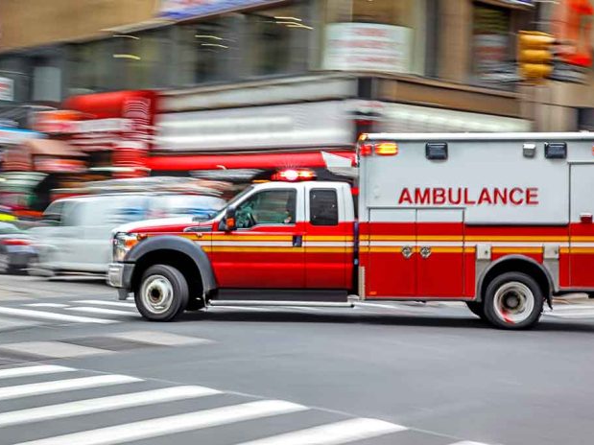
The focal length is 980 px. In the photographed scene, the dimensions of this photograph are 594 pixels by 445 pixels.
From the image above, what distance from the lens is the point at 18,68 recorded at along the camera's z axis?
4394cm

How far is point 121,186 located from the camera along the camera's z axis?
21.4 m

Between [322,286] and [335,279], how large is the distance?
20cm

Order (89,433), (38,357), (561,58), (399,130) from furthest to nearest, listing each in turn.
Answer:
(399,130)
(561,58)
(38,357)
(89,433)

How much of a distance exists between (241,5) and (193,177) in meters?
5.58

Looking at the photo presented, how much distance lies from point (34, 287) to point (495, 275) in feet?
35.9

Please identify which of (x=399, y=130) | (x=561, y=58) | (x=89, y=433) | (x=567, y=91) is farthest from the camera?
(x=567, y=91)

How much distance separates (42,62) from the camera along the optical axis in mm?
42232

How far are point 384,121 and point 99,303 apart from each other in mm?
11867

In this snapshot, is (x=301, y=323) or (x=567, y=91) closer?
(x=301, y=323)

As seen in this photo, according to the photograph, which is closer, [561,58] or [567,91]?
[561,58]

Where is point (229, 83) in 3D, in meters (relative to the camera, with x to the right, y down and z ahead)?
(-2.11, -4.35, 30.85)

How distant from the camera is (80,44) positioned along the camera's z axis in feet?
128

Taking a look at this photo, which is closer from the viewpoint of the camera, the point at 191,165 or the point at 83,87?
the point at 191,165

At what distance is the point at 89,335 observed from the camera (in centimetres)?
1244

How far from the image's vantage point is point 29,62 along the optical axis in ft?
142

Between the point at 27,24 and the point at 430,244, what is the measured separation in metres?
34.1

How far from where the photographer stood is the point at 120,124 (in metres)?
34.2

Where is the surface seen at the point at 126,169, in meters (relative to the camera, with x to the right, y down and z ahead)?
(-5.77, -1.80, 33.28)

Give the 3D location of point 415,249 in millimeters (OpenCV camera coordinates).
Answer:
(1652, 380, 13609)

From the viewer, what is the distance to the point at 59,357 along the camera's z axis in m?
10.4

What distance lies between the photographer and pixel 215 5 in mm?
31543

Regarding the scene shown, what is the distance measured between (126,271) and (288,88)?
15459 millimetres
